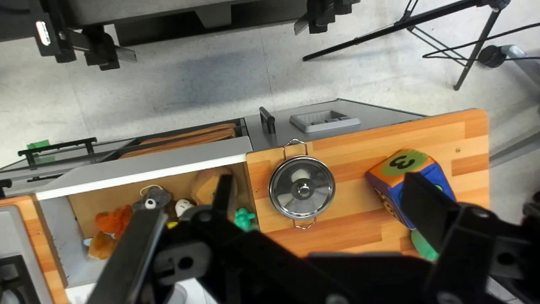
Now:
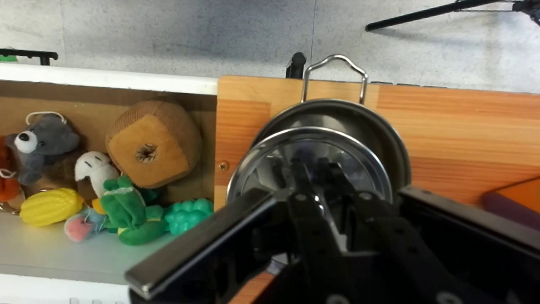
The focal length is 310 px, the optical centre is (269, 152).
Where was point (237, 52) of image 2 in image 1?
[216, 98]
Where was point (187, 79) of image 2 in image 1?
[229, 156]
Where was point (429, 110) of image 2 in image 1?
[334, 146]
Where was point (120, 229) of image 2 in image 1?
hidden
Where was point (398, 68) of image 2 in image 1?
[332, 81]
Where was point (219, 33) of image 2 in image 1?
[200, 88]
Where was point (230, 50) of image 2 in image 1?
[211, 98]
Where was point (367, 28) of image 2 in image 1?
[304, 59]
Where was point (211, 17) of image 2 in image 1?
[191, 78]
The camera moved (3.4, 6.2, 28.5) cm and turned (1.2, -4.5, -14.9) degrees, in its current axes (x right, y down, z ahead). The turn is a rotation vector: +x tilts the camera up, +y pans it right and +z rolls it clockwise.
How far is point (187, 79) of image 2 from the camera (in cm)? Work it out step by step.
Same point in image 1: (229, 156)
Lens distortion: small
Without the rotation = (229, 156) rotated by (-1.2, 4.5, 14.9) degrees = (253, 155)
Parallax in y = 155 - 79 = 76 px
Pixels from centre = 155 - 152 = 3 px
Depth = (focal length · move down - pixels from centre · move ahead) / parallax = (310 · 6.2 - 3 · 28.5) / 76 = (1922 - 85.5) / 76 = 1836.5 / 76 = 24.2 cm
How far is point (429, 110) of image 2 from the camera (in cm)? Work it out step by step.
Same point in image 1: (334, 146)
Lens distortion: small
Without the rotation = (334, 146) rotated by (-1.2, 4.5, 14.9) degrees = (358, 173)
Parallax in x = 358 - 429 = -71 px
Pixels from centre = 358 - 269 = 89 px
Depth = (focal length · move right - pixels from centre · move ahead) / parallax = (310 · 3.4 - 89 · 28.5) / (-71) = (1054 - 2536.5) / (-71) = -1482.5 / (-71) = 20.9 cm
